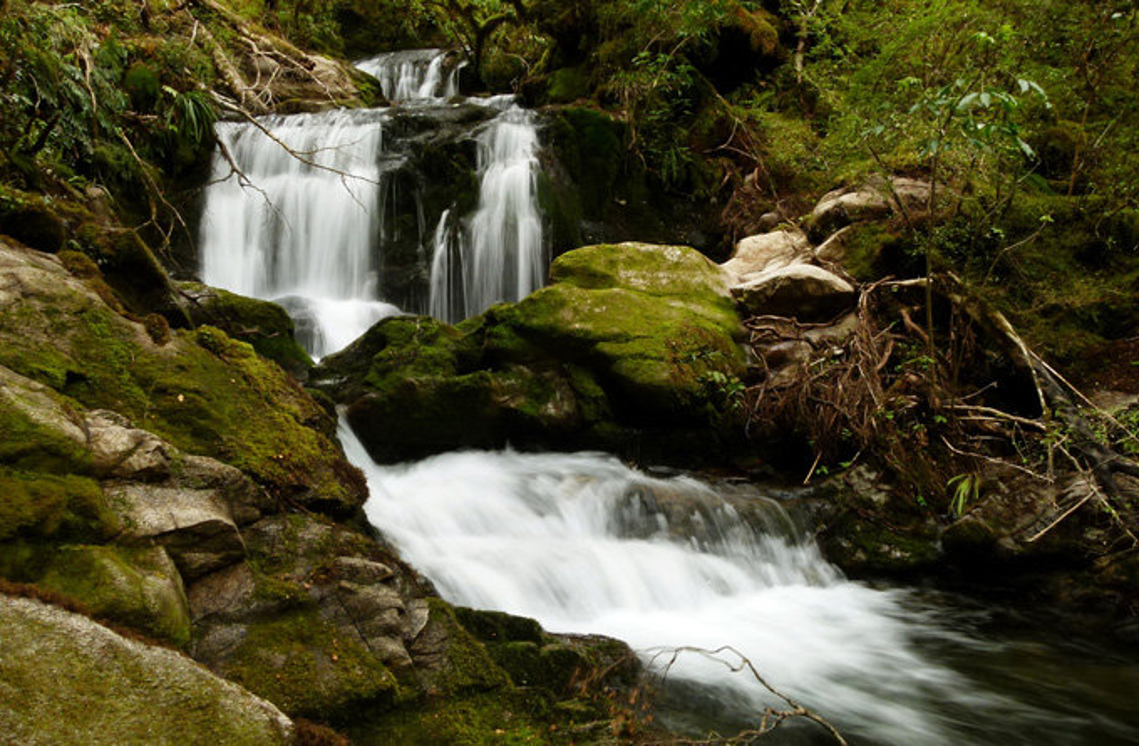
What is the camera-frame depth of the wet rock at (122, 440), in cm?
250.4
